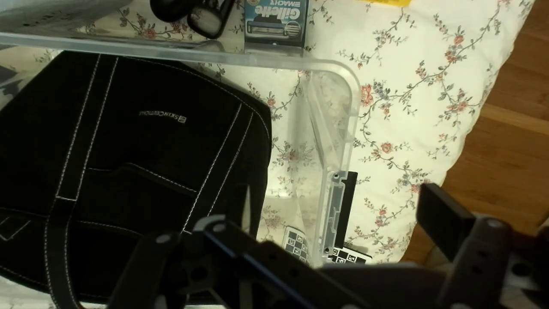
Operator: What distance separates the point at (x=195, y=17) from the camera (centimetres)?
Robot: 51.4 cm
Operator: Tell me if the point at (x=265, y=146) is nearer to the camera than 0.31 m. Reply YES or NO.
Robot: NO
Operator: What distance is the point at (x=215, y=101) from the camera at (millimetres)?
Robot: 497 mm
